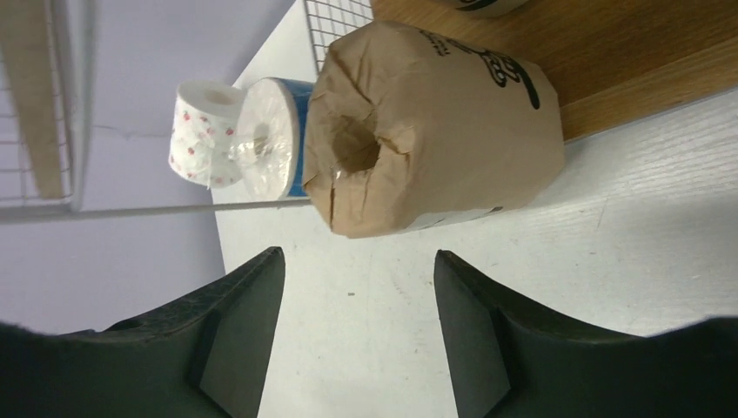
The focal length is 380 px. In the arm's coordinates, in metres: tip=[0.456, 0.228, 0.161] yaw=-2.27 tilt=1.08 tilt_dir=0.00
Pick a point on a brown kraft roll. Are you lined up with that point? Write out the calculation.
Brown kraft roll: at (435, 131)
Where the gripper would land, going straight down: (540, 216)
Gap right in the picture ~ 0.013 m (as if seen from straight overhead; perspective puts the point's pixel left of the landing spot)
Gap up in the picture ~ 0.049 m
Picture right, in the arm's axes = (cos(yaw), sin(yaw)) = (cos(-2.27), sin(-2.27)) = (-0.644, -0.765)
Picture up, in the arm's axes = (-sin(yaw), cos(yaw)) = (0.765, -0.644)
Move = gap right * picture right + gap up * picture up = 0.013 * (-0.644, -0.765) + 0.049 * (0.765, -0.644) = (0.029, -0.042) m
Goal = tip + move = (0.456, 0.228) + (0.029, -0.042) = (0.485, 0.186) m
Length of the move = sqrt(0.029**2 + (-0.042)**2) = 0.051 m
Lined up (within 0.02 m)? 0.051 >= 0.02, so no
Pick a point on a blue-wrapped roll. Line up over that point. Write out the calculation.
Blue-wrapped roll: at (271, 139)
Where the gripper would land, going straight down: (540, 216)
Gap right in the picture ~ -0.172 m
Gap up in the picture ~ 0.052 m
Picture right, in the arm's axes = (cos(yaw), sin(yaw)) = (cos(-2.27), sin(-2.27)) = (-0.644, -0.765)
Picture up, in the arm's axes = (-sin(yaw), cos(yaw)) = (0.765, -0.644)
Move = gap right * picture right + gap up * picture up = -0.172 * (-0.644, -0.765) + 0.052 * (0.765, -0.644) = (0.151, 0.098) m
Goal = tip + move = (0.456, 0.228) + (0.151, 0.098) = (0.607, 0.326) m
Length of the move = sqrt(0.151**2 + 0.098**2) = 0.180 m
Lined up already (within 0.02 m)? 0.180 >= 0.02, so no
